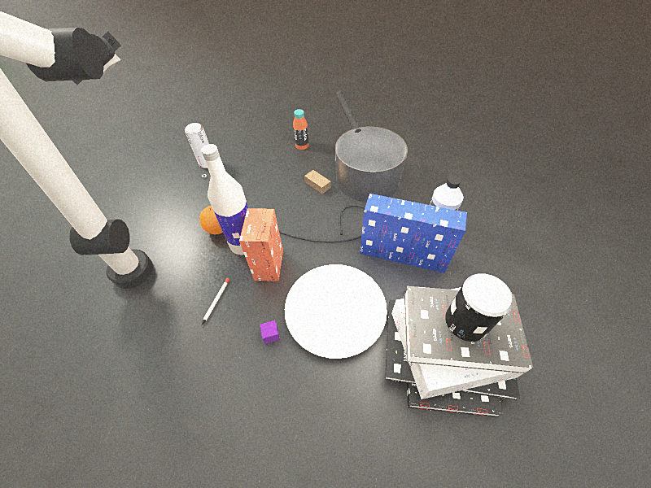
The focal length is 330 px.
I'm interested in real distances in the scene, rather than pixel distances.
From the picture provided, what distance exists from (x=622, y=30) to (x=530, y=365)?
193.4 centimetres

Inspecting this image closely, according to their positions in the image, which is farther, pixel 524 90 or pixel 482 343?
pixel 524 90

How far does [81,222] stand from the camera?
25.51 inches

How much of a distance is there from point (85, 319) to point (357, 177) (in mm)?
736

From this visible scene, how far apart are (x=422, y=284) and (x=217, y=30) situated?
1.69 meters

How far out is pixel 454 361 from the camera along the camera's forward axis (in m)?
0.56

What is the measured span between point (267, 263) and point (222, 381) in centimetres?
25.7

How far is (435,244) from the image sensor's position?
0.73 m

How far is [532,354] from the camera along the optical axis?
68.7 cm

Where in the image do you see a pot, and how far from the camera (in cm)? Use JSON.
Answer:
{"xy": [368, 157], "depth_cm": 106.4}

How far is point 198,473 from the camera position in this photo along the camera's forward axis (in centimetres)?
57.8

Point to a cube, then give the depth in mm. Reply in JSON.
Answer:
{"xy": [269, 332], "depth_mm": 695}

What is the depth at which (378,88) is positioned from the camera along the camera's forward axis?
1327mm

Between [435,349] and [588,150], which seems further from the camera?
[588,150]

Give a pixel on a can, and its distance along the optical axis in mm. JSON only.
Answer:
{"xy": [197, 141], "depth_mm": 977}

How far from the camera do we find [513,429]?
607mm

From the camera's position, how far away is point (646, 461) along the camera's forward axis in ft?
1.88

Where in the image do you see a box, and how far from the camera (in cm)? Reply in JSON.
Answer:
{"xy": [317, 181], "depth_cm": 97.3}

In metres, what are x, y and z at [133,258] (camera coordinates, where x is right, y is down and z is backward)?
(-0.454, 0.034, -0.787)

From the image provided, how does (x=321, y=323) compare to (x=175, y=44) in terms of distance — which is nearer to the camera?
(x=321, y=323)

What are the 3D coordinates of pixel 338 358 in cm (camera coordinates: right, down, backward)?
(2.6, 23.1, -67.2)
